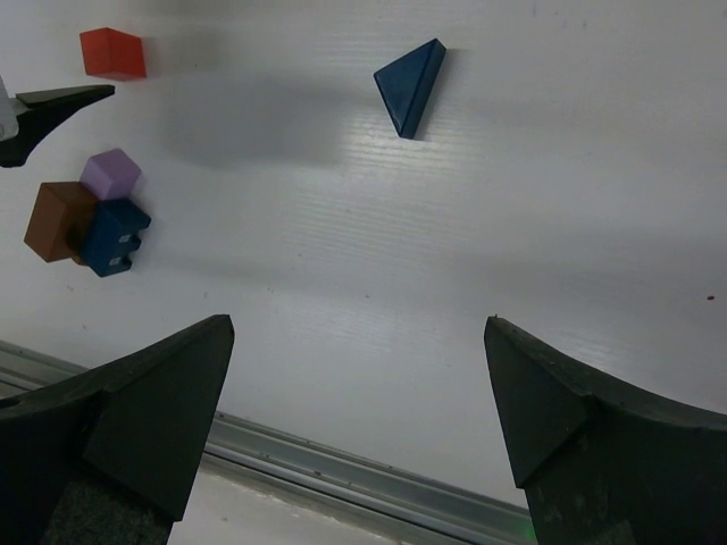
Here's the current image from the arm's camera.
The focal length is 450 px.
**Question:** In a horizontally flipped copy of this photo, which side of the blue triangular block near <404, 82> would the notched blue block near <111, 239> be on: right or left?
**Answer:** right

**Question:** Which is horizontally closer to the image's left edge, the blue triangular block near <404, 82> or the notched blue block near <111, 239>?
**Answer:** the notched blue block

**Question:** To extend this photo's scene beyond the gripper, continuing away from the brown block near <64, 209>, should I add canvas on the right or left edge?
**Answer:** right

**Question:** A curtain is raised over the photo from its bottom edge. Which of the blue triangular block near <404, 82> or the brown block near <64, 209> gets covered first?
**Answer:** the brown block

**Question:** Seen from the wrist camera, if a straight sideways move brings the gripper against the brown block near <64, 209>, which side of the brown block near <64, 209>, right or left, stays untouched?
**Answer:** left

